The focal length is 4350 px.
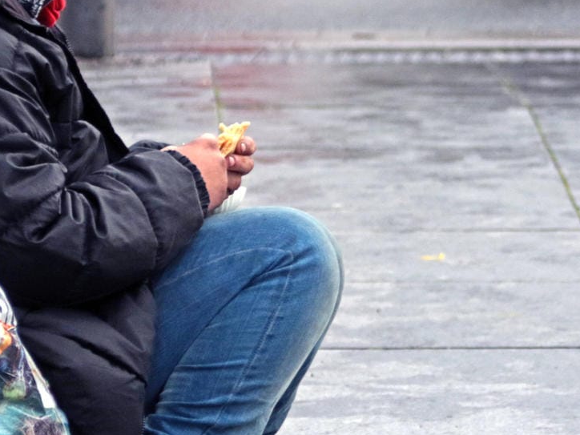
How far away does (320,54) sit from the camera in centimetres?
1352

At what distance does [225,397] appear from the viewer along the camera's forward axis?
5665mm

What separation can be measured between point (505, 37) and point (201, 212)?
8.60 m

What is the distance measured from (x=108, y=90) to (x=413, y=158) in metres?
1.67

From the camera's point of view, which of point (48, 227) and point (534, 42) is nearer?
point (48, 227)

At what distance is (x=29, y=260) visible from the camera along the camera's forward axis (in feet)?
16.9

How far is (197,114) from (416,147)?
0.78m

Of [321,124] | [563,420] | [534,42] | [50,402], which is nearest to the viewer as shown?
[50,402]

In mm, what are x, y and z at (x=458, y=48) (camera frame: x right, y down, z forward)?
(535, -536, 13796)

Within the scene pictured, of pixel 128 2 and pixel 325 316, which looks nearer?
pixel 325 316

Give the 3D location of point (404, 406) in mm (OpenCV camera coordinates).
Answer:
(198, 329, 7570)

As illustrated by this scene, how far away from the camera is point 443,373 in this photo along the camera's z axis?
7.91 m

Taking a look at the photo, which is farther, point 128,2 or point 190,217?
point 128,2

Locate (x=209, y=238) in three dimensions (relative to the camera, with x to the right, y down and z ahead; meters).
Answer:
(-0.11, 0.03, 5.76)

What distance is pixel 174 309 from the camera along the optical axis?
18.6 ft

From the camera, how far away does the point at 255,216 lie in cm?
578

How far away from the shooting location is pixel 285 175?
1063 cm

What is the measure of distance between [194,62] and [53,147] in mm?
7949

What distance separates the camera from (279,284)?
5.69 m

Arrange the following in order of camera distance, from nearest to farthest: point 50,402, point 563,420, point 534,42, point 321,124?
point 50,402 → point 563,420 → point 321,124 → point 534,42

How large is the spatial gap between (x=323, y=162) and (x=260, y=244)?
5.20 meters

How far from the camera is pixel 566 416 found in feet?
24.5

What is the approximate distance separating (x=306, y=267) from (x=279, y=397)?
0.79 feet
